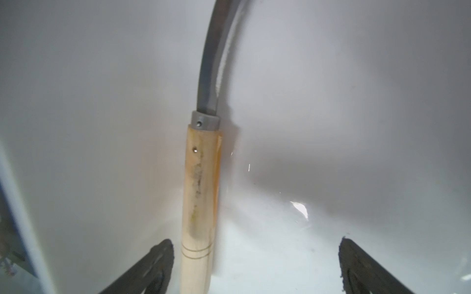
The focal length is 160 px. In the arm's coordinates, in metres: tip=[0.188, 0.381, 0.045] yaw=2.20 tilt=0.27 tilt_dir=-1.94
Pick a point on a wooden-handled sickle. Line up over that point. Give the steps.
Wooden-handled sickle: at (203, 136)
Going straight down, the gripper lands at: (254, 216)
Gap right in the image: about -0.029 m
Gap up in the image: about 0.057 m
Image right, in the arm's axes = (cos(yaw), sin(yaw)) = (cos(2.20), sin(2.20)) = (-0.589, 0.808)
Image up, in the arm's axes = (-sin(yaw), cos(yaw)) = (-0.808, -0.589)
Move = gap right * image right + gap up * image up = -0.029 * (-0.589, 0.808) + 0.057 * (-0.808, -0.589) = (-0.029, -0.057) m
New position = tip + move = (0.188, 0.381) + (-0.029, -0.057) = (0.159, 0.324) m
Length of the move = sqrt((-0.029)^2 + (-0.057)^2) = 0.064 m
Lined up before moving (within 0.02 m)? 0.064 >= 0.02, so no
